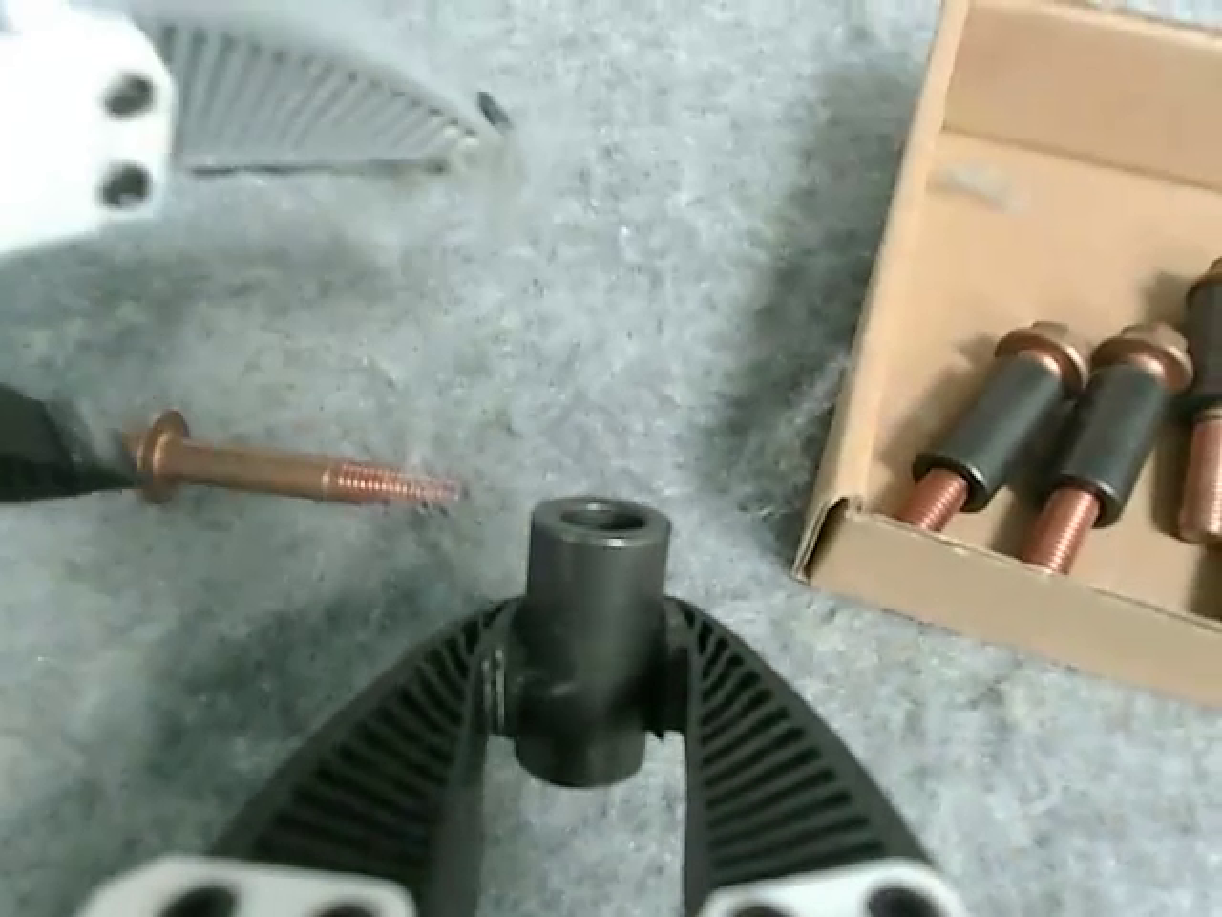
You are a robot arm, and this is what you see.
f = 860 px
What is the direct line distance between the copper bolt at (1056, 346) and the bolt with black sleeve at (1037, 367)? 0.3 inches
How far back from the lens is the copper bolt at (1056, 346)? 7.3 inches
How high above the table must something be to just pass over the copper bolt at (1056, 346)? 0.7 inches
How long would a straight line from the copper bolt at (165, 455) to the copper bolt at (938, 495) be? 6.2 inches
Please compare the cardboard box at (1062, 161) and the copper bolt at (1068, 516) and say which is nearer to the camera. The copper bolt
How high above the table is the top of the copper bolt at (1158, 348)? 0.7 inches
